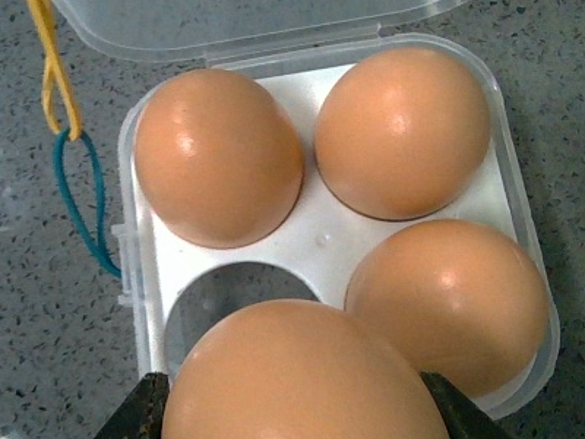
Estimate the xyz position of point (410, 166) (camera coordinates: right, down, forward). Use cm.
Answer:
(2.5, -1.1, 13.2)

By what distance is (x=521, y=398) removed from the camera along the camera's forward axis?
0.135 m

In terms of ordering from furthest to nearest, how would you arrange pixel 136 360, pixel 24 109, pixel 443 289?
pixel 24 109
pixel 136 360
pixel 443 289

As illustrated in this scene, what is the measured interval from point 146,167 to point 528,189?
12.1cm

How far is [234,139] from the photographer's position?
125mm

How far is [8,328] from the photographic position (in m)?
0.170

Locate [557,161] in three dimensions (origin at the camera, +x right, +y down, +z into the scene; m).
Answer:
(0.082, -0.018, 0.191)

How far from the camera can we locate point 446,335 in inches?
4.77

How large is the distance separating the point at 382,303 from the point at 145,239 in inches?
2.39

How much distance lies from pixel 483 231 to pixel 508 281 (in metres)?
0.012

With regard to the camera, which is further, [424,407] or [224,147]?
[224,147]

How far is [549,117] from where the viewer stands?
0.195 metres

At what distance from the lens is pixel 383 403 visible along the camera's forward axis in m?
0.075

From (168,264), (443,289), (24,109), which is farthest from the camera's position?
(24,109)

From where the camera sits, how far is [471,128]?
0.132m

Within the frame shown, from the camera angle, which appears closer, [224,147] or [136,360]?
[224,147]

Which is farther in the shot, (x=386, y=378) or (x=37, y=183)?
(x=37, y=183)

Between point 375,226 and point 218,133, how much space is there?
0.047 m

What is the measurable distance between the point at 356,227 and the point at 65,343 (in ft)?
0.310

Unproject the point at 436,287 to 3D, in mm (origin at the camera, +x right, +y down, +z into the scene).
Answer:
(29, 14, 122)

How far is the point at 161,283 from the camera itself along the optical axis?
143mm

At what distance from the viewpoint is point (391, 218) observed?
0.475 ft

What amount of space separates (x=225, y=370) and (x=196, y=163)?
0.056 m
